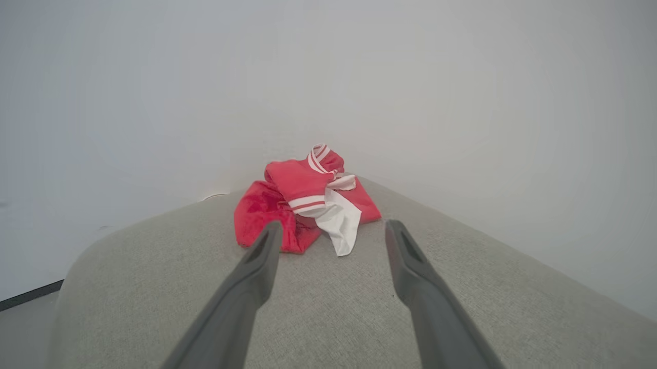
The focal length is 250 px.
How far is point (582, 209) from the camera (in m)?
0.368
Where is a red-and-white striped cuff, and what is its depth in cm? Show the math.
Position in the image: (309, 203)
Endpoints: (290, 207), (324, 199)
Apparent size = √((324 − 290)² + (207 − 199)²) = 35 px
True size ≈ 4.4 cm
Depth = focal length × true size ÷ apparent size = 250 × 4.4 ÷ 35 = 31.4 cm
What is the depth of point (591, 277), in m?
0.381
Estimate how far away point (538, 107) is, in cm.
37.7
